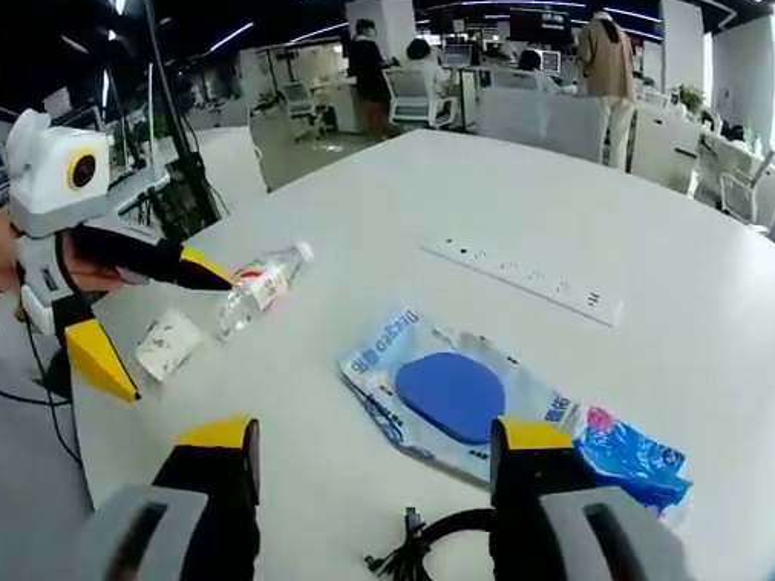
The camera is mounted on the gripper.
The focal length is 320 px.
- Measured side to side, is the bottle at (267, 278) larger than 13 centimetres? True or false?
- False
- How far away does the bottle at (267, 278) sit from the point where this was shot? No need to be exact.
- 40 centimetres
